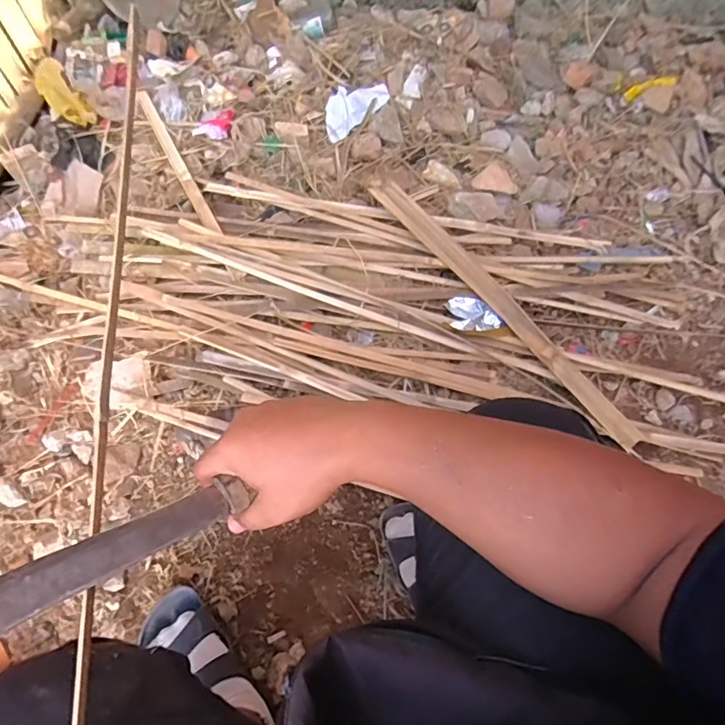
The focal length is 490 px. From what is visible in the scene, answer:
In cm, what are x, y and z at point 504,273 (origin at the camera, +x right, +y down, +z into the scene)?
(26.2, -16.3, 91.3)

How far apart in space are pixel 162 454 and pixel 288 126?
715mm

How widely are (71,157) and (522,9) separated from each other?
1108 millimetres

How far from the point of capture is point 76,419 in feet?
2.626

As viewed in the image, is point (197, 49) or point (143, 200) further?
point (197, 49)

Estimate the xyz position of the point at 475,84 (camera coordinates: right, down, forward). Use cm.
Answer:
(25.5, -63.0, 113.2)

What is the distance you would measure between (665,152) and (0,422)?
1.349 m

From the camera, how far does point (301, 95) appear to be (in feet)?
3.708

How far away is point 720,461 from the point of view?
81.9cm

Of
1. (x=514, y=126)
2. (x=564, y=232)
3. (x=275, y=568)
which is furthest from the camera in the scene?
(x=514, y=126)

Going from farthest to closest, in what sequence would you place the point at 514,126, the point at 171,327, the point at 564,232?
the point at 514,126 > the point at 564,232 > the point at 171,327

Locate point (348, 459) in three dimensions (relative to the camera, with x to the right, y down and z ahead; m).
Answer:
(-0.009, 0.064, 0.325)

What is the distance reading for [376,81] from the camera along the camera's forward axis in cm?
112.5

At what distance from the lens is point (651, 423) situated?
855 millimetres

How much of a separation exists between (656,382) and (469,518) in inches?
27.50

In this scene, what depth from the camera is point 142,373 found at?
837mm

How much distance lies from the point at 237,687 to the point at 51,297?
2.314ft

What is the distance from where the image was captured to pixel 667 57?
49.44 inches

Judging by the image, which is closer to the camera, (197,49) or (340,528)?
(340,528)

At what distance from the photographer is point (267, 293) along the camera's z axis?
87.9 centimetres

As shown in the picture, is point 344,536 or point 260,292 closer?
point 344,536

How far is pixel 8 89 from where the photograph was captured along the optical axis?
3.500 ft

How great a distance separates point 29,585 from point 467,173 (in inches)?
39.37
